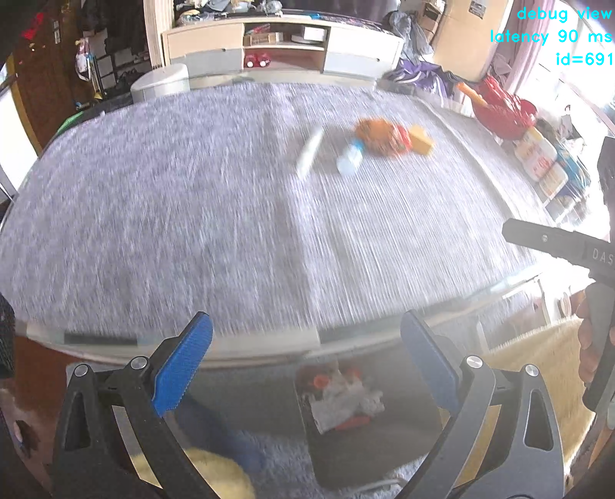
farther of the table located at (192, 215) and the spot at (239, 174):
spot at (239, 174)
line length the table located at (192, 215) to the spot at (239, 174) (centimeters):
6.0
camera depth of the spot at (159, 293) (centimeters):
14.1
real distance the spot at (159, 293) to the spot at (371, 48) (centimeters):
163.8
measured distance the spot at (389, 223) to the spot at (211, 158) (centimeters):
18.6
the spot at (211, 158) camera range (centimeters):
21.7
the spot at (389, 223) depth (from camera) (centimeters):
19.9
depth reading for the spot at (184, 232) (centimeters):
16.8
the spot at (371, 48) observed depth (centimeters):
104.9
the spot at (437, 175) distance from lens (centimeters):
25.3
